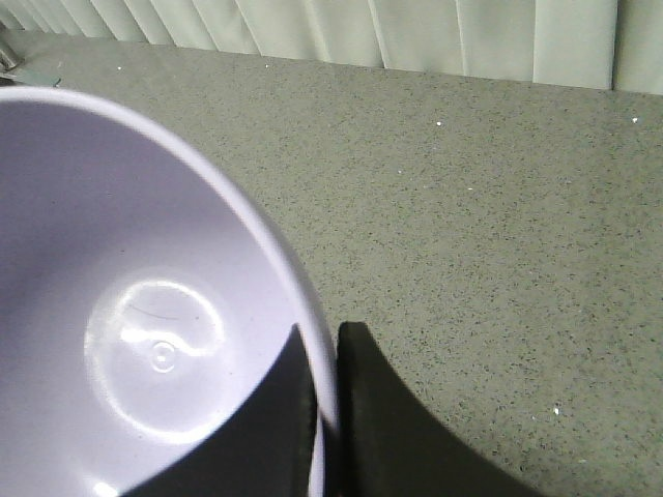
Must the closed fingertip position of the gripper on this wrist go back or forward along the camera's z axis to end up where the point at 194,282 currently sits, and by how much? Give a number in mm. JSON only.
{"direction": "forward", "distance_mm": 36}

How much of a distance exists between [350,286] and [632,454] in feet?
0.949

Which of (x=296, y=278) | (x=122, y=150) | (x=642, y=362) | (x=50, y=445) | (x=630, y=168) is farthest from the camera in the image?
(x=630, y=168)

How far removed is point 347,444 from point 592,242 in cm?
48.7

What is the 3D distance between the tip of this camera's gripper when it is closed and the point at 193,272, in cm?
5.7

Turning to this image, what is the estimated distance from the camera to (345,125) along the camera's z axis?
74.9 centimetres

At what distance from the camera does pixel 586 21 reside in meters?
0.577

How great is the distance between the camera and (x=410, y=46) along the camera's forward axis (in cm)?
75.6

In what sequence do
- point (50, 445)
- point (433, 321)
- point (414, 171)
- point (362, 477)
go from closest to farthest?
point (362, 477) < point (50, 445) < point (433, 321) < point (414, 171)

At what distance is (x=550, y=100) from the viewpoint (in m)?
0.650

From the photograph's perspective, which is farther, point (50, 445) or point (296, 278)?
point (50, 445)

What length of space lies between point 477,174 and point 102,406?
52.5 cm

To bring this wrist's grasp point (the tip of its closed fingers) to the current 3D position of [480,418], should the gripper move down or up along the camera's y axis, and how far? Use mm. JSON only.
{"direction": "down", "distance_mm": 126}

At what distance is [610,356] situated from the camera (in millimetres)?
429

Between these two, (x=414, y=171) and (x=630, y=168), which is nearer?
(x=630, y=168)

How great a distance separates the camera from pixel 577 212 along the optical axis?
53.2 cm

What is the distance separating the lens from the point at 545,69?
0.660 metres

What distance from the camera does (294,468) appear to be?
6.4cm

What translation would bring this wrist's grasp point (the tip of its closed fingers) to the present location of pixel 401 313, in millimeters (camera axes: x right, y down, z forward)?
(71, 52, 398)

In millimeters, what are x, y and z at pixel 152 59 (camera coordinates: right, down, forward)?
(-379, -369, 1102)

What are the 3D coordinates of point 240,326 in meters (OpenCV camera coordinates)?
(-0.027, 0.028, 0.152)

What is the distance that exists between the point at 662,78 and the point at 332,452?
669mm

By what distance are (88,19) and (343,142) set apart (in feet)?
2.976

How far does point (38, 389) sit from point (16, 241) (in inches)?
1.85

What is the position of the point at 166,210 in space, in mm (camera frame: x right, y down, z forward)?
(-46, -6, 144)

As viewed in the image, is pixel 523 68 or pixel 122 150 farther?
pixel 523 68

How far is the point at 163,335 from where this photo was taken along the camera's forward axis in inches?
6.38
